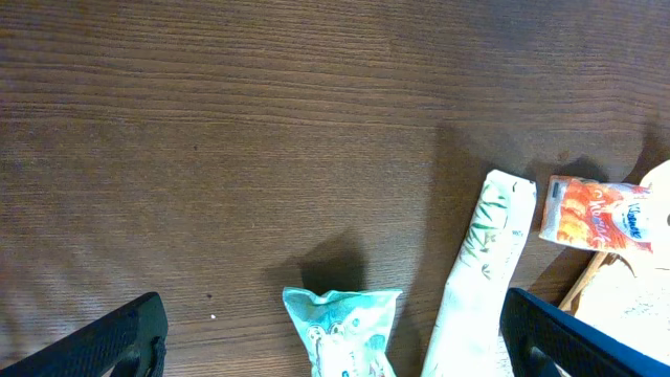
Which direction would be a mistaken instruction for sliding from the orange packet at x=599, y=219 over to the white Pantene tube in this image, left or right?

right

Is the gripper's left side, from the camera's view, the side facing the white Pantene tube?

no

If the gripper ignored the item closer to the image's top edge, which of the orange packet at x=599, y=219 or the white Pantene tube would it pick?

the white Pantene tube

